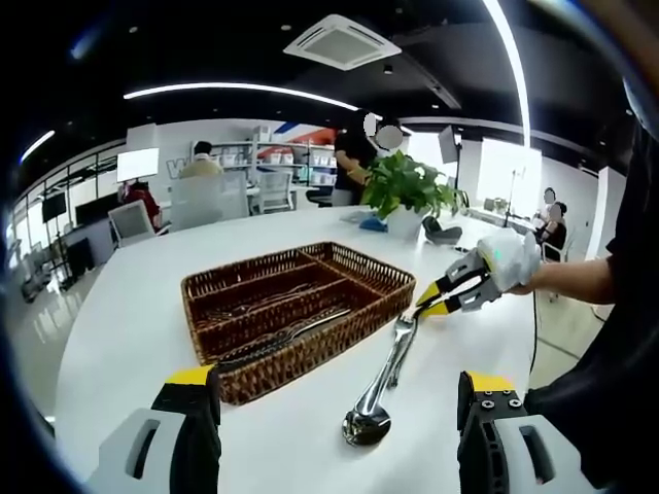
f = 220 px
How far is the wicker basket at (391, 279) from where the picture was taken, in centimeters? 41.4 cm.
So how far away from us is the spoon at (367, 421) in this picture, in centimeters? 14.9 cm.
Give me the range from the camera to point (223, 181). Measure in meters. 1.029 m.
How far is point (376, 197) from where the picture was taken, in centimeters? 78.0 cm.
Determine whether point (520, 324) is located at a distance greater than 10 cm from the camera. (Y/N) Y.
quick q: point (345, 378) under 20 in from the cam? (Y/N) Y.
